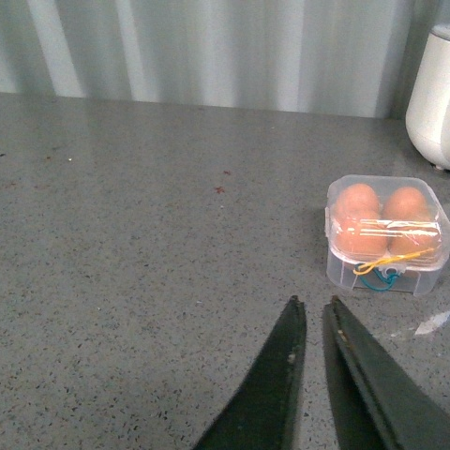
> Which is the closer one to the gripper tips, the egg located at <405, 205> or the box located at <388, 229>?
Closest is the box.
